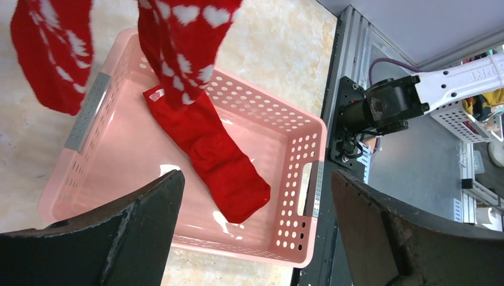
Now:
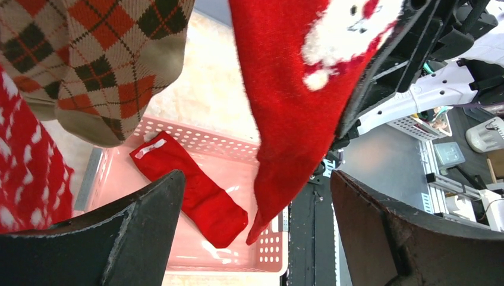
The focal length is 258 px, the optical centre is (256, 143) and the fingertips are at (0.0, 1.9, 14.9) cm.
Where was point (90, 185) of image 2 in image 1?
[90, 119]
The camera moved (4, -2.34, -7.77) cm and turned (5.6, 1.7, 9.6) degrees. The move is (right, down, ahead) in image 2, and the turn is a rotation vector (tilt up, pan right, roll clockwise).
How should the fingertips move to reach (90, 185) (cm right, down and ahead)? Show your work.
Match in image 1: (90, 119)
Lens distortion: small
Without the rotation = (90, 119) rotated by (-5.6, -1.7, -9.6) degrees = (79, 173)
Disparity in y = 173 - 185 = -12 px
Pixels from centre = 173 - 143 = 30 px
Depth = (focal length × move down - pixels from centre × move ahead) / disparity = (258 × (-2.34) - 30 × (-7.77)) / (-12) = (-603.72 - (-233.1)) / (-12) = -370.62 / (-12) = 30.9 cm
Right of the camera ≈ -20.1 cm
Down from the camera ≈ 5.1 cm
Offset = (right, down, depth) - fingertips = (-20.1, 5.1, 30.9) - (0.0, 1.9, 14.9) = (-20.1, 3.2, 16.0) cm
Between the fingers? no
